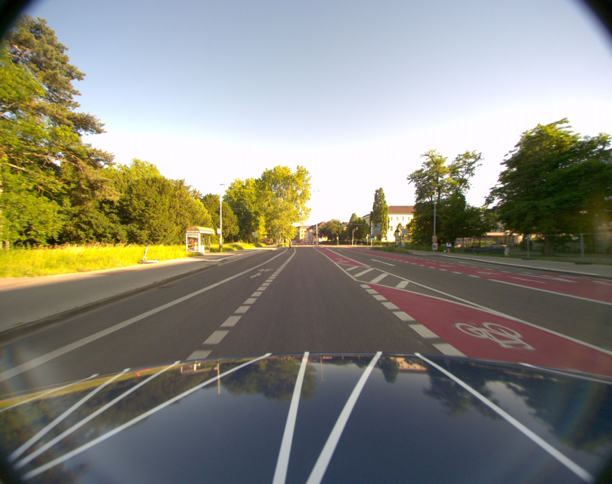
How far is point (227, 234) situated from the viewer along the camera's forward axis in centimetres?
6435

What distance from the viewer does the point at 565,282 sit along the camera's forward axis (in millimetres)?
9118

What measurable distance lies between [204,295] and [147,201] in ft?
159

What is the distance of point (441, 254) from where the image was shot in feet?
85.7

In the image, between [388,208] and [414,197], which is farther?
[388,208]

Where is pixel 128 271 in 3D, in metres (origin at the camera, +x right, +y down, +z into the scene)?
(-9.11, 1.40, 10.98)

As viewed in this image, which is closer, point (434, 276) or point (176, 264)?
point (434, 276)

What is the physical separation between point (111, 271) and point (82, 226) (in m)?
42.9

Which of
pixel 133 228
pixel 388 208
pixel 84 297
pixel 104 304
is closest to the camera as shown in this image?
pixel 104 304

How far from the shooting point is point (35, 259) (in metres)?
11.9

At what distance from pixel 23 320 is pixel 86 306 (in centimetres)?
99

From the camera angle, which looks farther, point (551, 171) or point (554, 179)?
point (551, 171)

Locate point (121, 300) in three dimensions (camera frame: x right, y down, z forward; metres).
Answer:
(-5.36, 1.59, 6.19)

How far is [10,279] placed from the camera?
28.0 ft

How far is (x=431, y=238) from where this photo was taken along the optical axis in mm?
37410

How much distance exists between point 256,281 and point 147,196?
4587 cm

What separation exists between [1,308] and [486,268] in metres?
21.0

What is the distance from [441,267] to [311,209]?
67.0m

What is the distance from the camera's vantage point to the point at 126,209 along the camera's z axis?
4606cm

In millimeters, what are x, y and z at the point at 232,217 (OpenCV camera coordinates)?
(-22986, -8329, 66491)

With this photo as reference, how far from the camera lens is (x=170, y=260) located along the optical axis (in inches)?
636

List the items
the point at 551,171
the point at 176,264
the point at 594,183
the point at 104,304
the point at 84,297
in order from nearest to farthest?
the point at 104,304
the point at 84,297
the point at 176,264
the point at 594,183
the point at 551,171

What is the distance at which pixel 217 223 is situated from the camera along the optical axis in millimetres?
62248
